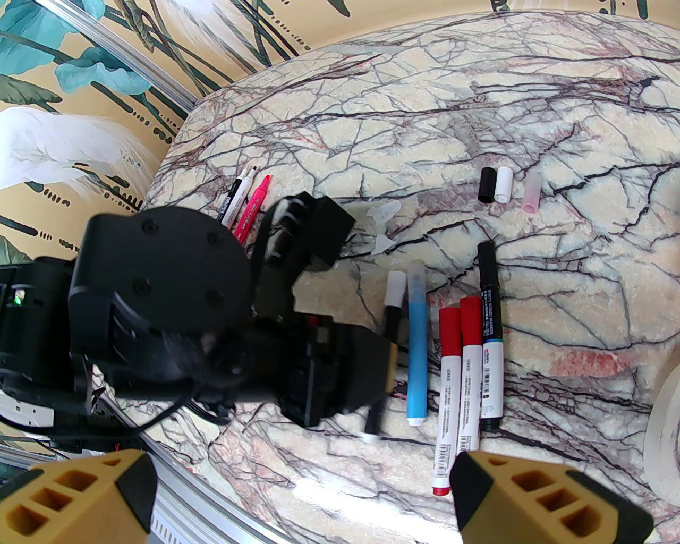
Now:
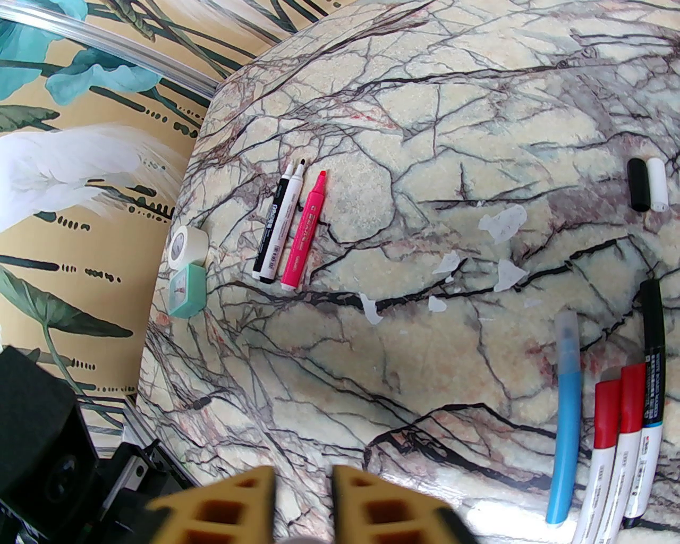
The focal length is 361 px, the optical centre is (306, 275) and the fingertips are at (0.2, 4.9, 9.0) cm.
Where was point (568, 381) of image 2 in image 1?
[414, 309]
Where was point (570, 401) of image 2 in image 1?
[418, 321]
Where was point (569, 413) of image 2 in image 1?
[418, 330]
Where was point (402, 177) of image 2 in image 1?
[322, 182]
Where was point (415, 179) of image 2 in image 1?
[330, 183]
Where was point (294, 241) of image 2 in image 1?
[239, 224]
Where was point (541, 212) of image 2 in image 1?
[411, 204]
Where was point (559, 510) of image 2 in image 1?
[416, 406]
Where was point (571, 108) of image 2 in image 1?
[450, 138]
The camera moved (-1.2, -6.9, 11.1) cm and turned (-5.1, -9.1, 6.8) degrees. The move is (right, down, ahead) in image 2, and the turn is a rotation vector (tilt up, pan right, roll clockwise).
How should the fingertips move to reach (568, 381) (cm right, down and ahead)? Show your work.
Same point in image 1: (414, 309)
Lens distortion: too large to triangulate
Estimated depth ≈ 14.7 cm
Right of the camera ≈ 14.3 cm
Down from the camera ≈ 5.8 cm
From the fingertips = (right, down, depth) - fingertips = (14.3, 5.8, 14.7) - (0.2, 4.9, 9.0) = (14.1, 0.9, 5.7) cm
Between the fingers? no
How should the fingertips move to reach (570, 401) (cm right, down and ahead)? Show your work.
Same point in image 1: (418, 321)
Lens distortion: too large to triangulate
Estimated depth ≈ 14.2 cm
Right of the camera ≈ 14.3 cm
Down from the camera ≈ 6.9 cm
From the fingertips = (right, down, depth) - fingertips = (14.3, 6.9, 14.2) - (0.2, 4.9, 9.0) = (14.1, 2.0, 5.2) cm
Between the fingers? no
